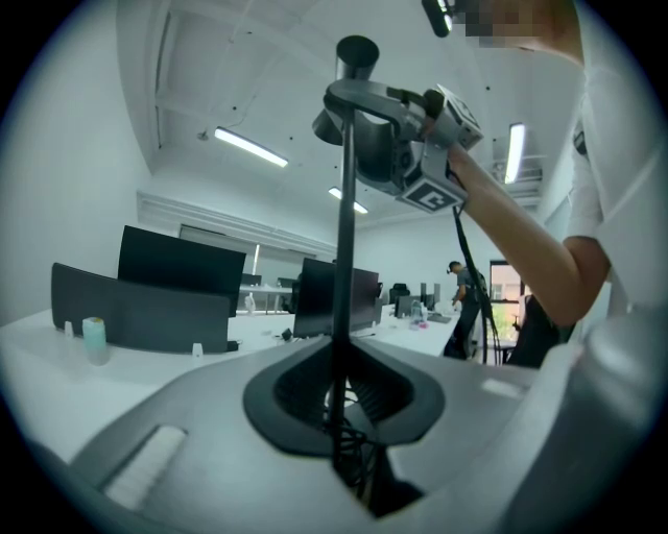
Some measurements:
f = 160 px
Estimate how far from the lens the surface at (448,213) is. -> 322cm
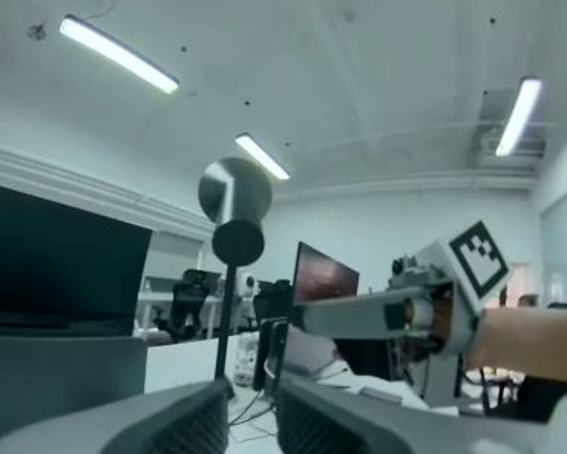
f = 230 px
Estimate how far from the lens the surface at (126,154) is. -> 301cm
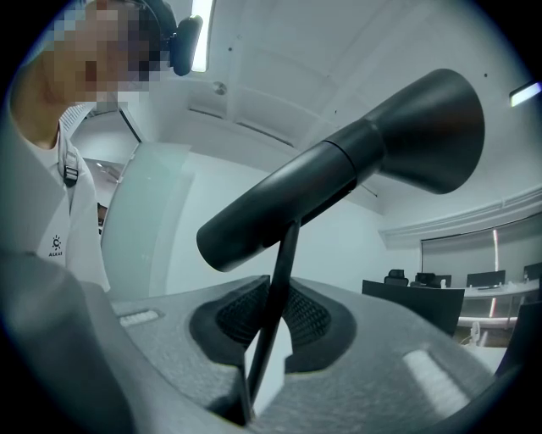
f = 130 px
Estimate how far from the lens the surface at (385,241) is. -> 258cm
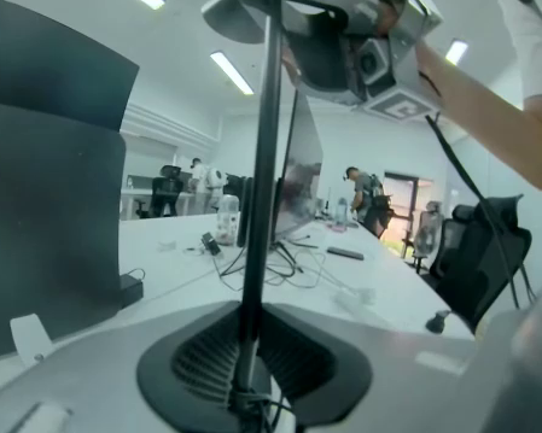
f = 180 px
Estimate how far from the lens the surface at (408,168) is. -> 327cm
